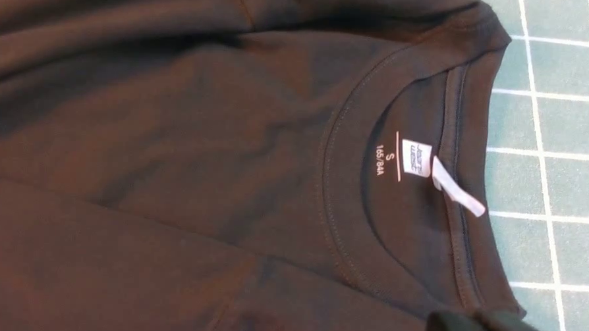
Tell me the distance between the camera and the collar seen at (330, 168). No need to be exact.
34 centimetres
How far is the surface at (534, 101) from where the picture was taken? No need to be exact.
38 centimetres
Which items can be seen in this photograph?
A dark shirt with a label, and a gridded surface
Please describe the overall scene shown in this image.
A dark garment with a round neckline lies on a pale green surface marked with a white grid. Its neckline faces the right side of the image, and a small label and printed size text are visible inside it. The fabric has some folds, particularly toward the upper left.
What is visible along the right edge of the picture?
A pale green surface with white grid lines
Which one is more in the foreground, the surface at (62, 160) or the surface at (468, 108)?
The surface at (62, 160)
